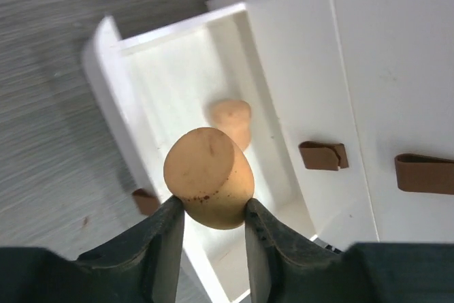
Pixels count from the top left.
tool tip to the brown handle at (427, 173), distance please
about 122 mm
